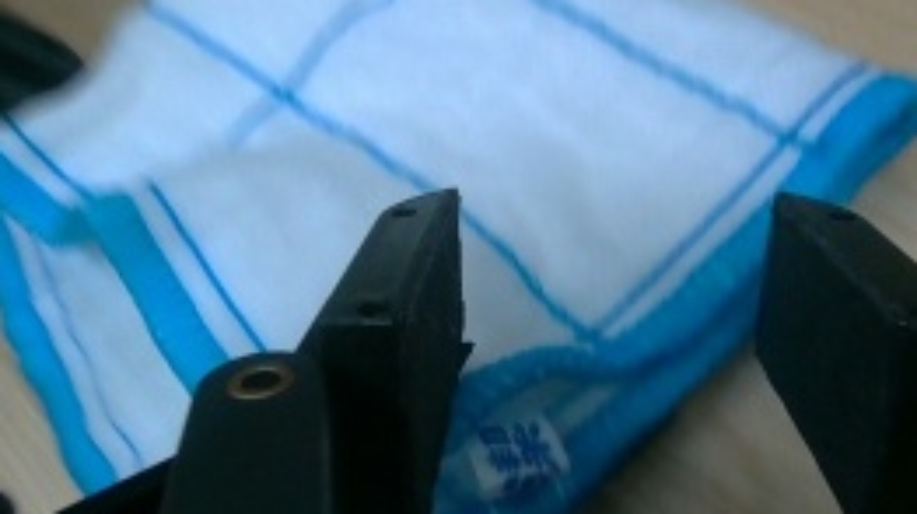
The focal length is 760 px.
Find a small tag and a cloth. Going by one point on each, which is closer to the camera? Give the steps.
Small tag: pixel (516, 449), depth ≈ 11.2 cm
Cloth: pixel (411, 43), depth ≈ 14.9 cm
Comparison: 11.2 < 14.9
Closer: small tag
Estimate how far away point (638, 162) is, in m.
0.13
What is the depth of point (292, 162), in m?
0.13
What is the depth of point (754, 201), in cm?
12.4
